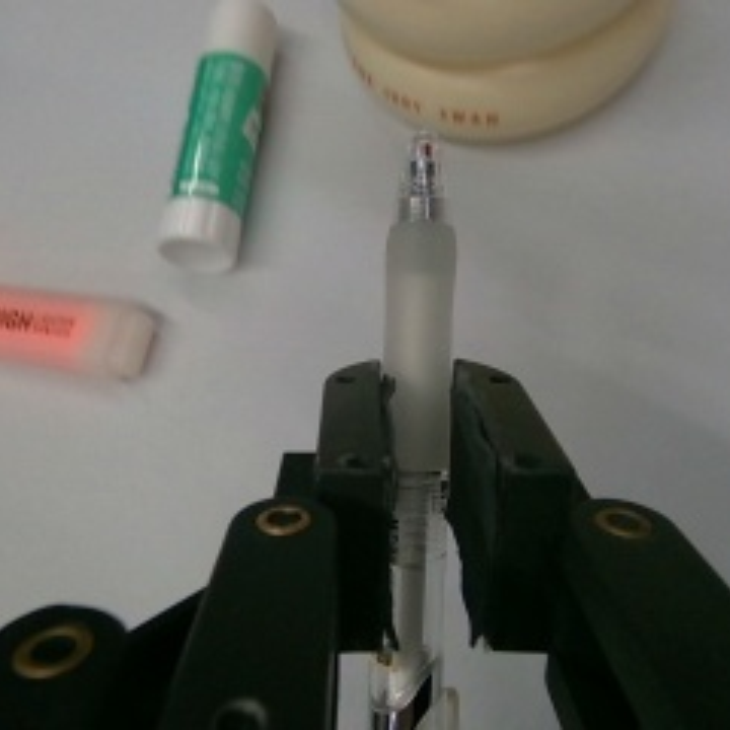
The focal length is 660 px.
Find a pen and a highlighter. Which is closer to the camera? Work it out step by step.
Pen: pixel (406, 685), depth ≈ 8.2 cm
Highlighter: pixel (83, 336), depth ≈ 20.8 cm
Compare the depths: 8.2 < 20.8
Closer to the camera: pen
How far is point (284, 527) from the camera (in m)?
0.068
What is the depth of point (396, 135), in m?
0.222
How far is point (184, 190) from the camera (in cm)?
20.5
